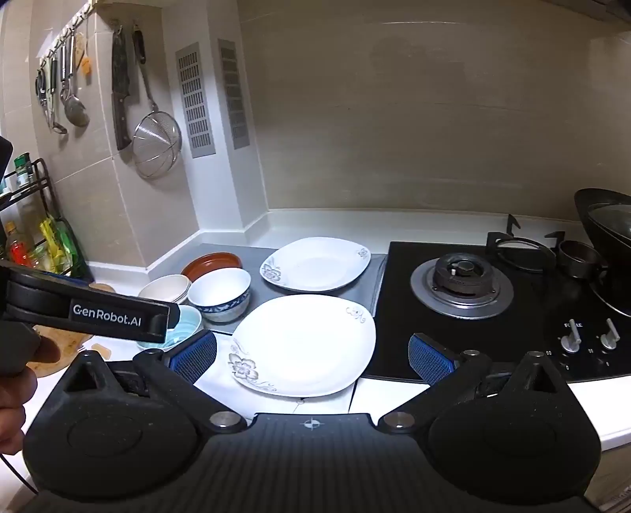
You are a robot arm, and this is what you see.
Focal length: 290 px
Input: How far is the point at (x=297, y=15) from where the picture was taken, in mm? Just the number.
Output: 557
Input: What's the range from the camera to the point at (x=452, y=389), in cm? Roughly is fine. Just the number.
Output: 7
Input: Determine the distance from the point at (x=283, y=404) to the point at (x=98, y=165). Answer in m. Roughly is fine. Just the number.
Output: 0.62
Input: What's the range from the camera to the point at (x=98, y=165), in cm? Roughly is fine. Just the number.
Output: 51
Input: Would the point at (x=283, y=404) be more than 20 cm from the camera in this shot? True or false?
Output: true
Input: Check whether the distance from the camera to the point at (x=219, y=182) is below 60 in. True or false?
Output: true
